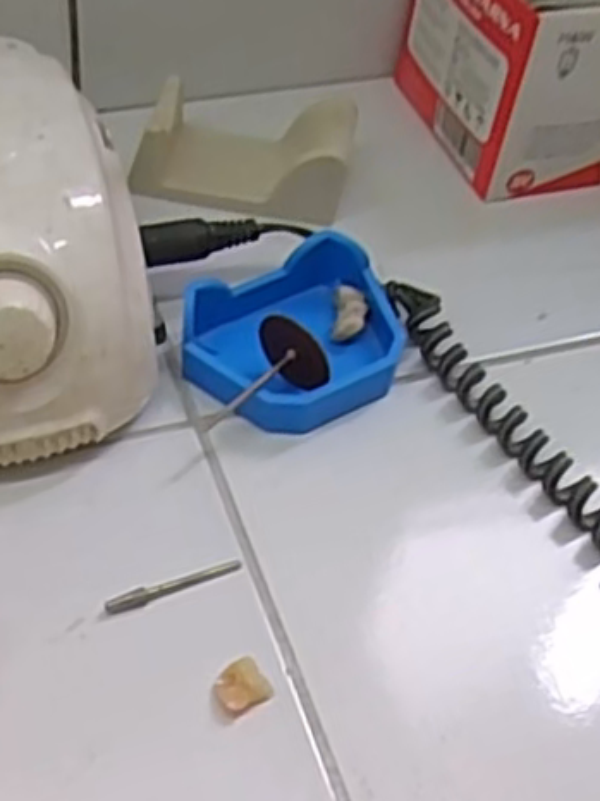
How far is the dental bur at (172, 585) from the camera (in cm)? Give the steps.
Endpoints: (103, 609), (241, 563)
Real span ≈ 4.4 cm
Span in pixels = √((241 − 103)² + (609 − 563)²) = 145 px
Focal length ≈ 1040 px
Distance = focal length × real span / span in pixels = 1040 × 4.4 / 145 = 31.6 cm
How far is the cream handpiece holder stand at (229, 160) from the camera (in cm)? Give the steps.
Endpoints: (143, 131), (348, 163)
Real span ≈ 8.7 cm
Span in pixels = √((348 − 143)² + (163 − 131)²) = 207 px
Distance = focal length × real span / span in pixels = 1040 × 8.7 / 207 = 43.7 cm
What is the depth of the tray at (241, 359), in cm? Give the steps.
Endpoints: (182, 376), (386, 293)
Real span ≈ 7.9 cm
Span in pixels = √((386 − 182)² + (376 − 293)²) = 220 px
Distance = focal length × real span / span in pixels = 1040 × 7.9 / 220 = 37.3 cm
